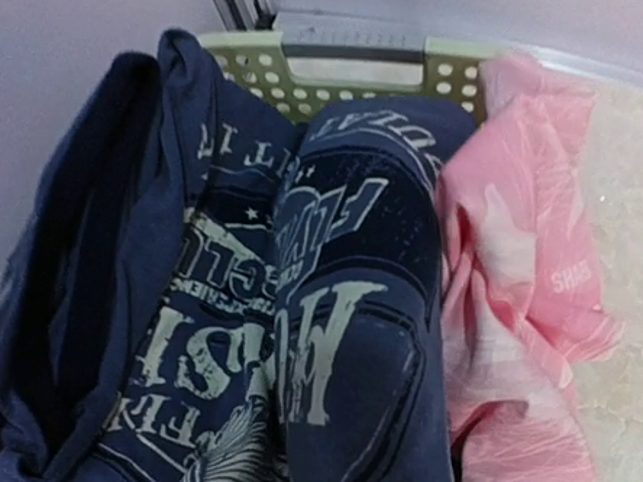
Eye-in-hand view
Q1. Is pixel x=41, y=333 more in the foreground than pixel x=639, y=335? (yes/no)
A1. yes

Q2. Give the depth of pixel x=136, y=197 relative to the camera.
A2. 21.1 cm

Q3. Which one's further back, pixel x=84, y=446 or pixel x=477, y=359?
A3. pixel x=84, y=446

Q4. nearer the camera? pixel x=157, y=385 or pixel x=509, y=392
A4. pixel x=509, y=392

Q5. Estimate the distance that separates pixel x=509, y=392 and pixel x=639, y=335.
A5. 17.2 cm

